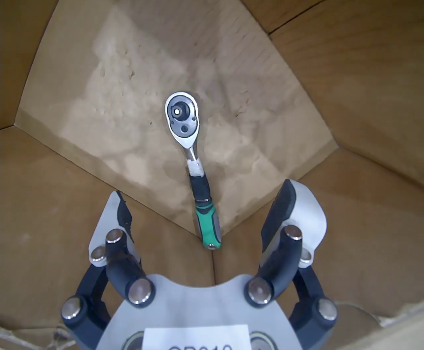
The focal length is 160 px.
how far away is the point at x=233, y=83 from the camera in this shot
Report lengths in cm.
That's 14.4 cm.

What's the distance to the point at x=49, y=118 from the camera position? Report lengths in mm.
Roughly 147 mm from the viewpoint.

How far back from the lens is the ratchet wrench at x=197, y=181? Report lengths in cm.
The ratchet wrench at x=197, y=181 sits about 17.8 cm away.

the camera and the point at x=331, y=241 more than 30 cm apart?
no

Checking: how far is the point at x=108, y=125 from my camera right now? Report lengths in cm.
About 15.5 cm from the camera.

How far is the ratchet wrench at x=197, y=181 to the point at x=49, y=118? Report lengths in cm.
Straight line: 15.9 cm.

